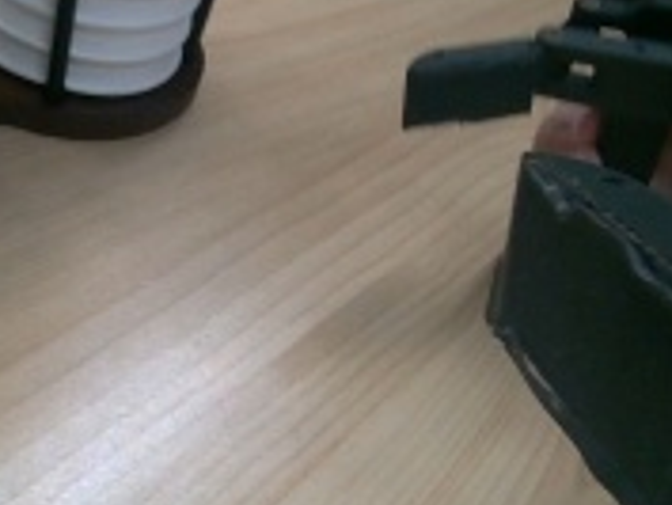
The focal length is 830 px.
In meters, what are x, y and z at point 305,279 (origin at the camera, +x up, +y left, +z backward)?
(-0.009, 0.011, -0.280)

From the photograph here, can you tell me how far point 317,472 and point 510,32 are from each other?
326mm

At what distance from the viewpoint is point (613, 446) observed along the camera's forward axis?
9.4cm

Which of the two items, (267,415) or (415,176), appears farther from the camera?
(415,176)

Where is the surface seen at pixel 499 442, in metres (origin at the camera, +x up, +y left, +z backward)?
(-0.057, -0.047, -0.264)

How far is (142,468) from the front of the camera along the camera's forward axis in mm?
209

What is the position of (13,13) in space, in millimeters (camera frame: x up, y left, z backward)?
(80, 108, -259)

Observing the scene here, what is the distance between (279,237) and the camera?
28.9 cm

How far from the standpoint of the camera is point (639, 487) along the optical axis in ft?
0.29

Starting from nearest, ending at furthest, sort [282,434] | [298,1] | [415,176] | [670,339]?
1. [670,339]
2. [282,434]
3. [415,176]
4. [298,1]

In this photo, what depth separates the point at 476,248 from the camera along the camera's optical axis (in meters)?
0.33

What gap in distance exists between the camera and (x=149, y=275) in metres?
0.25

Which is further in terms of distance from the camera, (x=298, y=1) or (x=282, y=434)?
(x=298, y=1)

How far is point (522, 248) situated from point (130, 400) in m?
0.14

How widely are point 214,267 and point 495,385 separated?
9.8 cm

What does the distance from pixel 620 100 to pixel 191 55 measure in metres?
0.16

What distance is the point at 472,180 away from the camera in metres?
0.36

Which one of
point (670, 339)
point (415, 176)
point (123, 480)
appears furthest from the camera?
point (415, 176)

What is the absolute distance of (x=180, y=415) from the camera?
225 millimetres

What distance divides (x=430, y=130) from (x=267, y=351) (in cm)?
16.0

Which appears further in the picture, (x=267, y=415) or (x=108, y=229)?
(x=108, y=229)

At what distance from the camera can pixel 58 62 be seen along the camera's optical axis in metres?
0.26

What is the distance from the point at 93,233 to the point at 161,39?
3.00 inches
